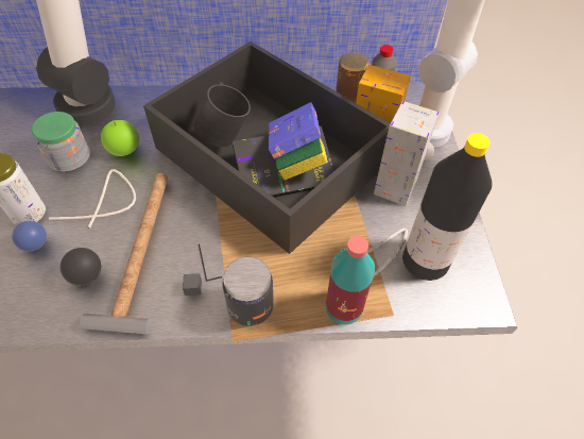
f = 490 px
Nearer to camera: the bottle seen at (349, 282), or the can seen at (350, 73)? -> bottle
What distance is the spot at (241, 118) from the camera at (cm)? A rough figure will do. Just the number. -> 96
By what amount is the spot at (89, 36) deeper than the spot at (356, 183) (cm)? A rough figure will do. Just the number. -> 22
